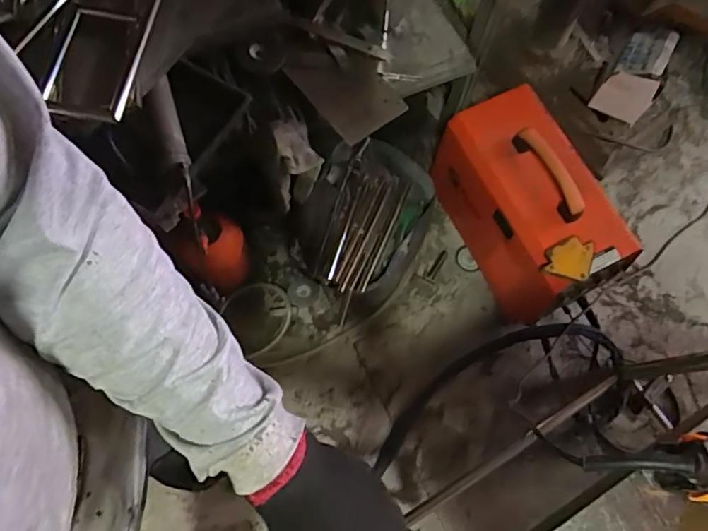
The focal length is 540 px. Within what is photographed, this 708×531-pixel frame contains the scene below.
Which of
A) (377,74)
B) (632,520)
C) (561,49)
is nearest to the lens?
(632,520)

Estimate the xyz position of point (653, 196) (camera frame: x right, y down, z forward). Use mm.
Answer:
(839, -193, 1521)

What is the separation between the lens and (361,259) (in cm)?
122.4

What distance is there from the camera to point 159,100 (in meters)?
0.891

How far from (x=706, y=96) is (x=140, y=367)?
72.74 inches

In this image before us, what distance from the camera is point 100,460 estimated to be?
374 mm

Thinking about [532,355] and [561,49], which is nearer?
[532,355]

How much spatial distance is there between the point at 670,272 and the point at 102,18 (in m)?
1.418

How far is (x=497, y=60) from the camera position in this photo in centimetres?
162.1

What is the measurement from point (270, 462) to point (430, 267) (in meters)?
1.143

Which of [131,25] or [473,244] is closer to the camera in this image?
[131,25]

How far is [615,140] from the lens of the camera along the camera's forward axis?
1.448 meters

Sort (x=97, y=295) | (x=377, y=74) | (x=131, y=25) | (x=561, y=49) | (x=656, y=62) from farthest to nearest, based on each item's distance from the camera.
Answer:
1. (x=561, y=49)
2. (x=656, y=62)
3. (x=377, y=74)
4. (x=131, y=25)
5. (x=97, y=295)

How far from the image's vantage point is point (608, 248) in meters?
1.047

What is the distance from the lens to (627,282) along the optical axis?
1.419 metres

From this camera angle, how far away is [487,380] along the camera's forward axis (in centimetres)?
133.3

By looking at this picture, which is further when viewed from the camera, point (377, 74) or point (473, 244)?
point (473, 244)

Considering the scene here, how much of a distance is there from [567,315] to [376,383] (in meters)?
0.500

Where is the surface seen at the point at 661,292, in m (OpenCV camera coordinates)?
(0.808, 0.071, 1.425)

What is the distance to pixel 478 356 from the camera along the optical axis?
1.347m

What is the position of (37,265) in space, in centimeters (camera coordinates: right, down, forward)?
(-16.7, 0.0, 28.7)

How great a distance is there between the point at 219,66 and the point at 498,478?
1.090 m

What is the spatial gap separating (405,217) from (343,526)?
100.0cm
